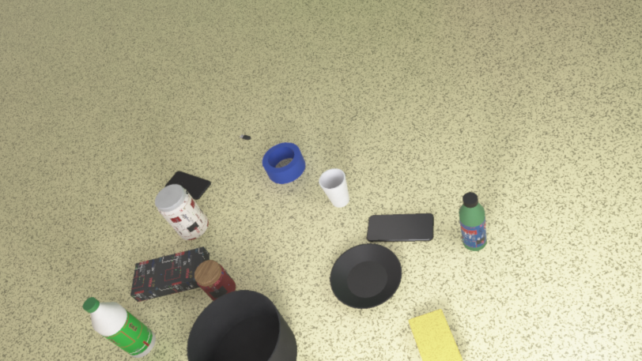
Prompt: i need the depth for the spot at pixel (304, 157)
Roughly is fine.
Response: In camera coordinates, the spot at pixel (304, 157) has a depth of 145 centimeters.

Prompt: What depth does the camera see the spot at pixel (189, 229) at? Roughly is fine.
Response: The depth at the spot at pixel (189, 229) is 134 centimeters.

Prompt: does the spot at pixel (135, 331) exceed 200 centimeters in distance from the camera
(yes/no)
Response: no

Prompt: What's the distance to the sponge near (435, 342) from the camera position? Roughly is fine.
Response: The z-distance from the camera to the sponge near (435, 342) is 100 centimeters.

